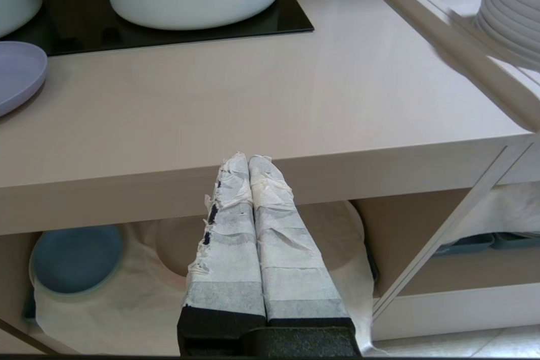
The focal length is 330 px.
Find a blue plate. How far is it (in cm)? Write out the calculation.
Pixel: (77, 253)
Edges: (32, 265), (121, 256)
Size in the image = sqrt((121 - 32)^2 + (265 - 256)^2) = 89 px
Real size ≈ 19.7 cm
Depth = focal length * real size / size in the image = 330 * 19.7 / 89 = 73.0 cm
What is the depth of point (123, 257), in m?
0.731
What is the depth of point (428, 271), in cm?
75.6
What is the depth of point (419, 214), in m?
0.556
